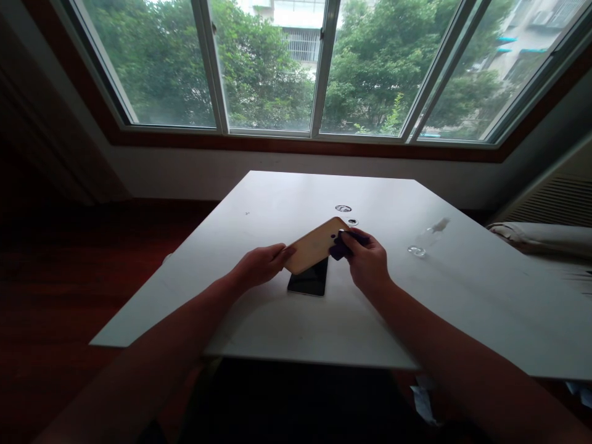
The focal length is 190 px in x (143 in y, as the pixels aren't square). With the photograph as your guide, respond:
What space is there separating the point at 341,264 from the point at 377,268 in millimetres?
124

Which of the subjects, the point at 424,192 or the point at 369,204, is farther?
the point at 424,192

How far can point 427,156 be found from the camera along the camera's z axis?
70.81 inches

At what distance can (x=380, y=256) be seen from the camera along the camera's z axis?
1.129ft

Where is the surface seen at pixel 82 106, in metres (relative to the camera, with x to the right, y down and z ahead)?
(-1.477, -1.058, 1.295)

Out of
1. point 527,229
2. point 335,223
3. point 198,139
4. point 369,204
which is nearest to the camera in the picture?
point 335,223

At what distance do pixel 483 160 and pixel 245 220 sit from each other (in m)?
2.418

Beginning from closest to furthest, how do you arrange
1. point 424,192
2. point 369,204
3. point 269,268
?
1. point 269,268
2. point 369,204
3. point 424,192

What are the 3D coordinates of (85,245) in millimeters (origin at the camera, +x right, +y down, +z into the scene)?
(-1771, 259, 1591)

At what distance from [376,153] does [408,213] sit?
1.344m

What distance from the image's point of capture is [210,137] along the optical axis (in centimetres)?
151.5

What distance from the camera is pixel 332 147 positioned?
163.5 centimetres

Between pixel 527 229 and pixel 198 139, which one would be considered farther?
pixel 198 139

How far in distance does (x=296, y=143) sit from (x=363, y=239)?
1498 mm

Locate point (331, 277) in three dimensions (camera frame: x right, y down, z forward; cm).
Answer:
(7.6, 16.0, 41.5)

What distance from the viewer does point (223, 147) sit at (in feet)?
5.155

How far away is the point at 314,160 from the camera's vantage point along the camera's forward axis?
1702 millimetres

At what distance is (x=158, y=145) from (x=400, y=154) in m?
2.099

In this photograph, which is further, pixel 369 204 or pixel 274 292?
pixel 369 204

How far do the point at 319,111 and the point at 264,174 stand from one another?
0.800 metres

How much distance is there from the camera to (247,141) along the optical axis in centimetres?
157.3

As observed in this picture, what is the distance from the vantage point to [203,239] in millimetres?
514

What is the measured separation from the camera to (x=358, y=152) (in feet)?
5.637
